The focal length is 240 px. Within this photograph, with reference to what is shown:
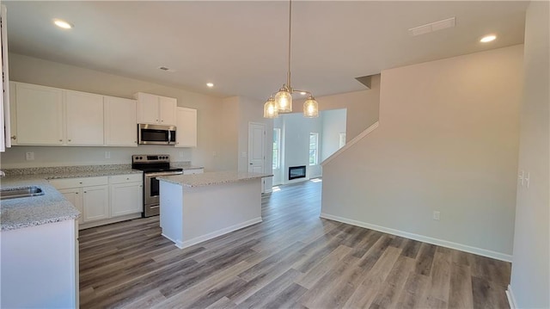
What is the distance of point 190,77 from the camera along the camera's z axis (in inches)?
171

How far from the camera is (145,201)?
4266mm

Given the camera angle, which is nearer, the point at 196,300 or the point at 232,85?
the point at 196,300

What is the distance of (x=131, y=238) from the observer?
11.1 feet

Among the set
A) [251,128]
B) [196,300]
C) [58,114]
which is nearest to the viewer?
[196,300]

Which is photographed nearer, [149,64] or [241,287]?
[241,287]

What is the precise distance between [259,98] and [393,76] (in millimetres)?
3347

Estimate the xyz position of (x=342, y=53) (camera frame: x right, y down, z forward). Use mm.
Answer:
(879, -1310, 3146)

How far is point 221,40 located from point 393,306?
125 inches

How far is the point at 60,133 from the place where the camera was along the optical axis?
3.56 m

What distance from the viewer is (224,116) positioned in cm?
619

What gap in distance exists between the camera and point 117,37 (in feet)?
8.99

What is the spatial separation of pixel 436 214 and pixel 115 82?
5625 millimetres

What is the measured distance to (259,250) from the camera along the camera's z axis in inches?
123

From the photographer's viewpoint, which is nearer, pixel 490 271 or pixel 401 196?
pixel 490 271

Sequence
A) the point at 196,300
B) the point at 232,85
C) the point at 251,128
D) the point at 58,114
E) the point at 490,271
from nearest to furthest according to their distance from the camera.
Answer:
the point at 196,300
the point at 490,271
the point at 58,114
the point at 232,85
the point at 251,128

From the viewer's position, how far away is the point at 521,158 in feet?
6.91

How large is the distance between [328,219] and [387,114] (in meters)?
2.07

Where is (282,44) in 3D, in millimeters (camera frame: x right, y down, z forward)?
(87, -1303, 2861)

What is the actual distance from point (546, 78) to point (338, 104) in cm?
398

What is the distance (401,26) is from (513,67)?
1624mm

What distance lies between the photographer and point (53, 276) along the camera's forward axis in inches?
64.1

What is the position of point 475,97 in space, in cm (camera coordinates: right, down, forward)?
(255, -72, 307)
